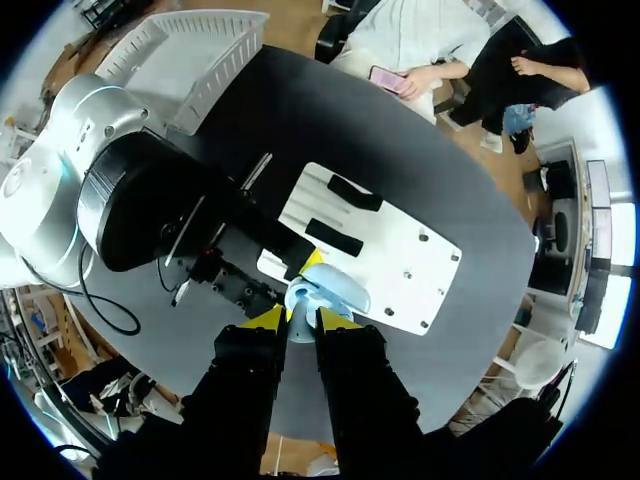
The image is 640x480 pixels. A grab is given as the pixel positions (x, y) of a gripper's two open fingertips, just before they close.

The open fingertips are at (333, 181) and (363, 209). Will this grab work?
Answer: No

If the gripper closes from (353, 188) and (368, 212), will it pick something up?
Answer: No

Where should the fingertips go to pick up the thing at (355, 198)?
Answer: [[343, 210], [356, 181]]

